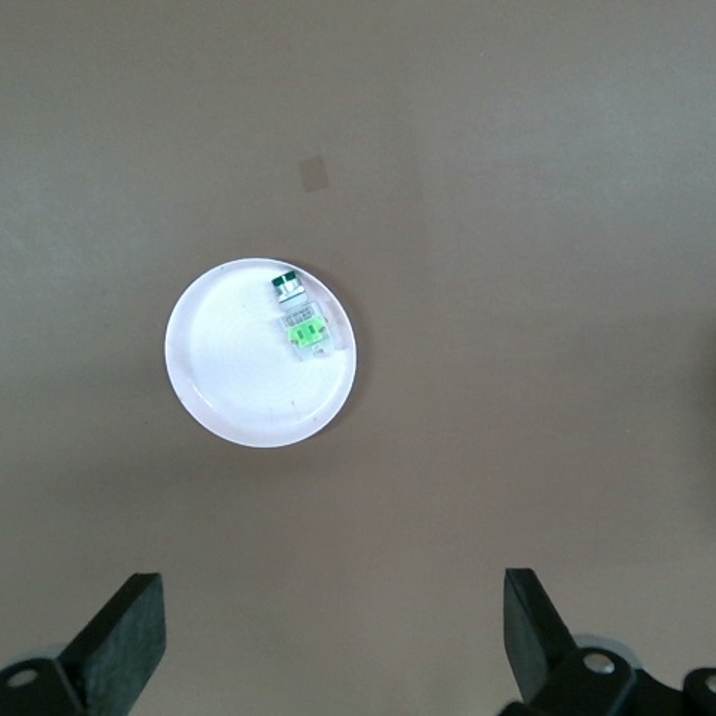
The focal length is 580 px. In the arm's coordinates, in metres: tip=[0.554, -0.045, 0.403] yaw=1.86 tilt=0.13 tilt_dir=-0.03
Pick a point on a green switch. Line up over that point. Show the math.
Green switch: at (299, 318)
Spot straight below the gripper: (381, 338)
Gap right in the picture ~ -0.075 m
Gap up in the picture ~ 0.024 m
Picture right, in the arm's axes = (cos(yaw), sin(yaw)) = (cos(1.86), sin(1.86)) = (-0.285, 0.958)
Picture up, in the arm's axes = (-sin(yaw), cos(yaw)) = (-0.958, -0.285)
Move = gap right * picture right + gap up * picture up = -0.075 * (-0.285, 0.958) + 0.024 * (-0.958, -0.285) = (-0.002, -0.079) m
Goal = tip + move = (0.554, -0.045) + (-0.002, -0.079) = (0.552, -0.124) m
Length of the move = sqrt((-0.002)**2 + (-0.079)**2) = 0.079 m
Lined up before the move (within 0.02 m)? 0.079 >= 0.02, so no
